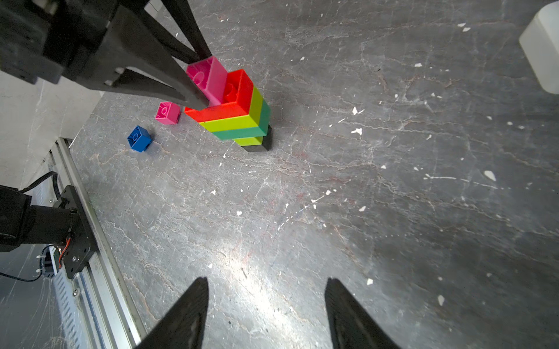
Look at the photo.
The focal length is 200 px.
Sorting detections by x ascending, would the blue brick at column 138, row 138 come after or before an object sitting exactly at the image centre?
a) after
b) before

b) before

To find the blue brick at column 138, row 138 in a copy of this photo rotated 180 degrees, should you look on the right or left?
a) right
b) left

a) right

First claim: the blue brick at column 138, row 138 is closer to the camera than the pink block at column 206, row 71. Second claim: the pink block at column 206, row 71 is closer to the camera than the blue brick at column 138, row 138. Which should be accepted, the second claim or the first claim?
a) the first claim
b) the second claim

b) the second claim

